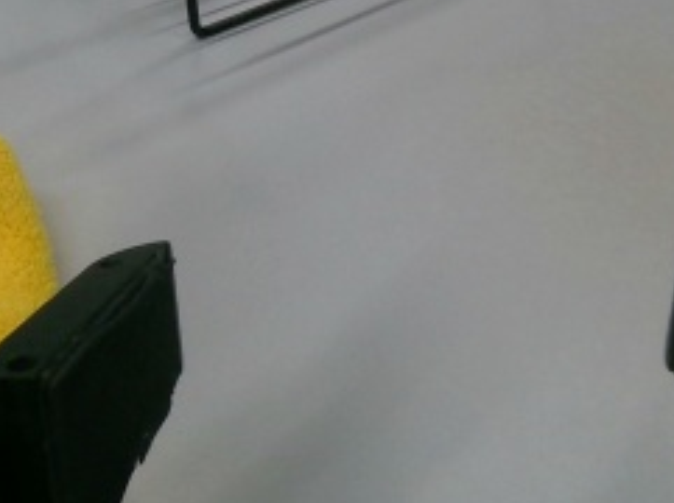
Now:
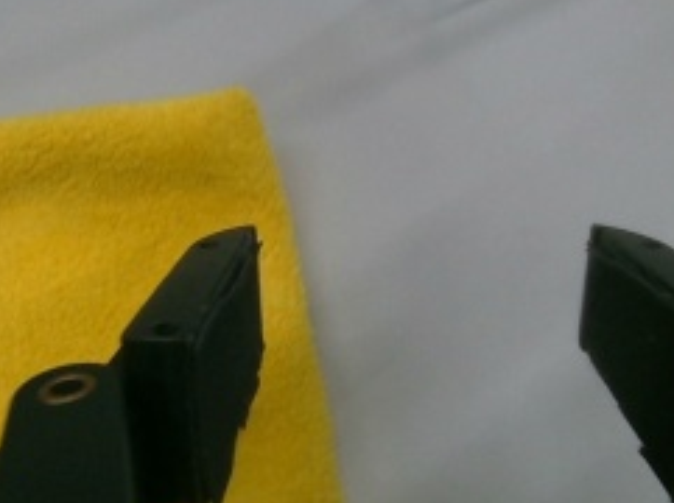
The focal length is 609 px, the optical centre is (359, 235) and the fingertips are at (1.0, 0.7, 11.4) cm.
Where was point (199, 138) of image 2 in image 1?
out of view
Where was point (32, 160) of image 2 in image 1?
out of view
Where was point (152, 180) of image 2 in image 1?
out of view
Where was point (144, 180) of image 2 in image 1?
out of view
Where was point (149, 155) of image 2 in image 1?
out of view
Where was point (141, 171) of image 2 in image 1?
out of view
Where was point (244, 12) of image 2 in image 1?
[15, 87]
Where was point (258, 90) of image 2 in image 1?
[17, 142]
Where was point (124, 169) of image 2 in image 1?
out of view
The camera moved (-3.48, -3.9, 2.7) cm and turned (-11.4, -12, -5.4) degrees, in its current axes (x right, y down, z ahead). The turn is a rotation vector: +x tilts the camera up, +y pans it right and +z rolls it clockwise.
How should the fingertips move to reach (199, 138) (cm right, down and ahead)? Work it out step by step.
Same point in image 1: out of view, so can't triangulate
Estimated depth ~ 17.4 cm
Right of the camera = (x - centre x) * depth / focal length = (199 - 359) * 17.4 / 609 = -4.6 cm
Down from the camera = (y - centre y) * depth / focal length = (138 - 235) * 17.4 / 609 = -2.8 cm
From the fingertips = (right, down, depth) - fingertips = (-4.6, -2.8, 17.4) - (1.0, 0.7, 11.4) = (-5.6, -3.5, 6.0) cm
If I closed now, would that point be between the fingertips? no
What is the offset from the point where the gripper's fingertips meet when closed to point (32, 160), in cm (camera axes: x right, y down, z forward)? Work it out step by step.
Same point in image 1: out of view, so can't triangulate
Estimated depth ~ 17.1 cm
Right of the camera = (x - centre x) * depth / focal length = (32 - 359) * 17.1 / 609 = -9.2 cm
Down from the camera = (y - centre y) * depth / focal length = (160 - 235) * 17.1 / 609 = -2.1 cm
From the fingertips = (right, down, depth) - fingertips = (-9.2, -2.1, 17.1) - (1.0, 0.7, 11.4) = (-10.2, -2.8, 5.7) cm
If I closed now, would that point be between the fingertips? no
